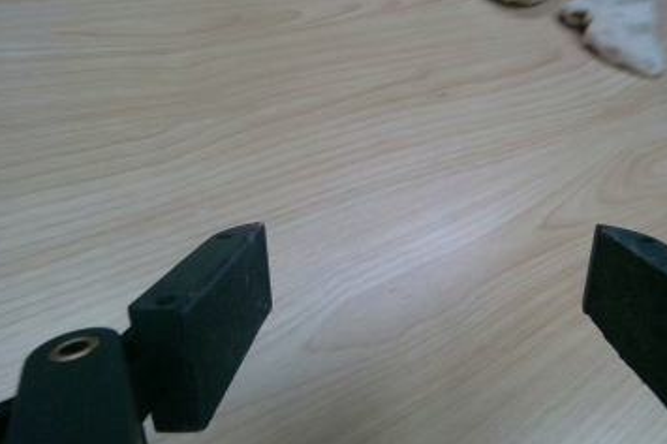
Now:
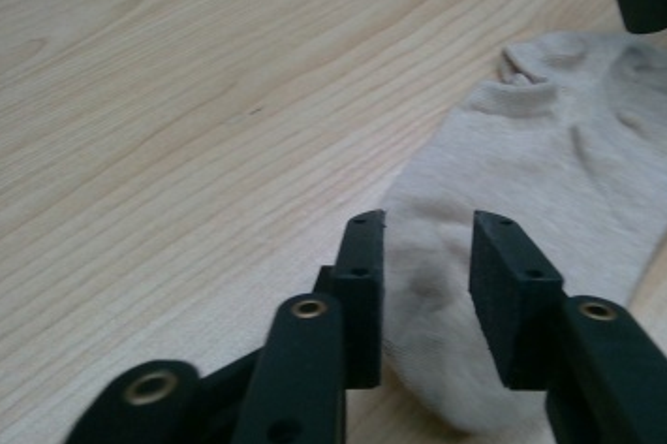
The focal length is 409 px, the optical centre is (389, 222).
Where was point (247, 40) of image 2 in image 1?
[432, 52]
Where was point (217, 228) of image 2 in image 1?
[424, 150]
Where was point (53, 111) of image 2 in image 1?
[311, 56]
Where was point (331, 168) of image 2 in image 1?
[492, 139]
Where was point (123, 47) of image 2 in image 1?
[350, 32]
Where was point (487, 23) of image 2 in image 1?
[587, 89]
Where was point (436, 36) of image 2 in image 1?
[555, 87]
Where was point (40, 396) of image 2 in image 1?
[328, 203]
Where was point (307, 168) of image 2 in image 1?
[477, 135]
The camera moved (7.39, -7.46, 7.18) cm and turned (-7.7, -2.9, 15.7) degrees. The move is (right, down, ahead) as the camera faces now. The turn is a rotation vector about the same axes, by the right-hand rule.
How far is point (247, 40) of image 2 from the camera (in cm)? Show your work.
Match in image 1: (432, 52)
Lens distortion: small
Corrected for the turn = (432, 52) rotated by (7.7, 2.9, -15.7) degrees = (397, -26)
Shift in x = 397 − 247 = 150 px
Pixels from centre = 397 − 389 = 8 px
Depth = (focal length × move right − pixels from centre × move ahead) / shift = (409 × 7.39 − 8 × 7.18) / 150 = (3022.51 − 57.44) / 150 = 2965.07 / 150 = 19.8 cm
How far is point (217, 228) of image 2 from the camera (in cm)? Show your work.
Match in image 1: (424, 150)
Lens distortion: small
Corrected for the turn = (424, 150) rotated by (7.7, 2.9, -15.7) degrees = (417, 82)
Shift in x = 417 − 217 = 200 px
Pixels from centre = 417 − 389 = 28 px
Depth = (focal length × move right − pixels from centre × move ahead) / shift = (409 × 7.39 − 28 × 7.18) / 200 = (3022.51 − 201.04) / 200 = 2821.47 / 200 = 14.1 cm
